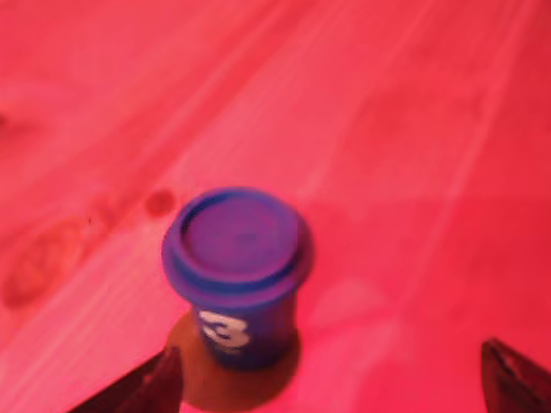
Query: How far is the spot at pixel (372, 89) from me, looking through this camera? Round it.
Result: 26 cm
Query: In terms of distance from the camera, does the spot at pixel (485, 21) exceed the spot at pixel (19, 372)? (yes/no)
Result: yes
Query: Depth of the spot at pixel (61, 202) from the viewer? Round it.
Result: 22 cm
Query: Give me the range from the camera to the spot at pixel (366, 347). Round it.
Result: 18 cm
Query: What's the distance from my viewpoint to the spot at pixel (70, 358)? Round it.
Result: 18 cm
